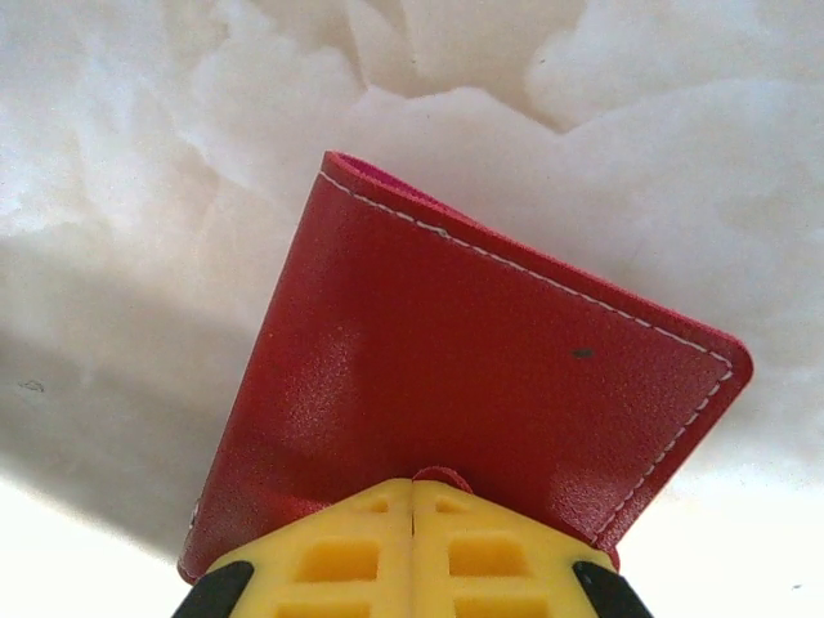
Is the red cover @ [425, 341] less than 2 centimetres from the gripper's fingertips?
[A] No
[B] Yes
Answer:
[A]
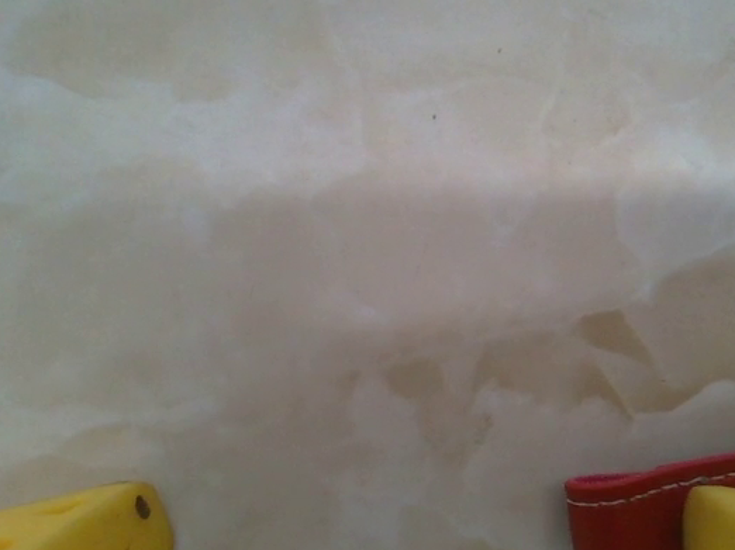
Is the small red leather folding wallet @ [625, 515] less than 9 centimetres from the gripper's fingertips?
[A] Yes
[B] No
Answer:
[A]
